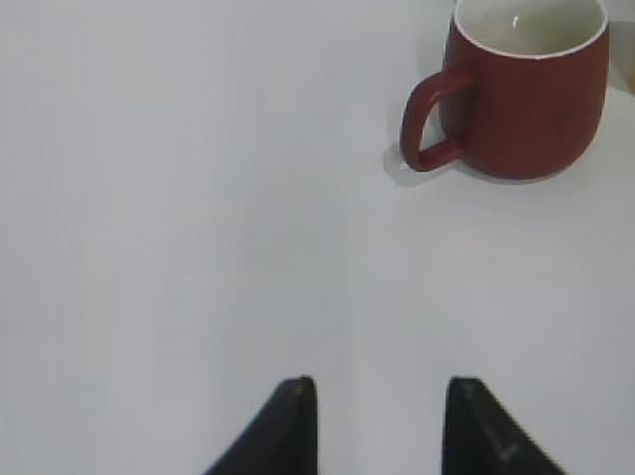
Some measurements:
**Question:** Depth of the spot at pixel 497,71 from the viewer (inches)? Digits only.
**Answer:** 13.5

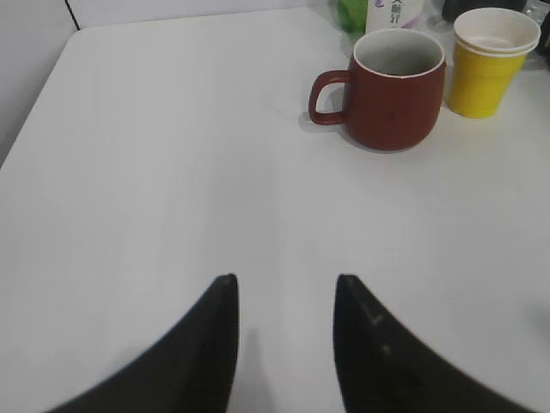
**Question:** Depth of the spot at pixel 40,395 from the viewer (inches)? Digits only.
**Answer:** 10.8

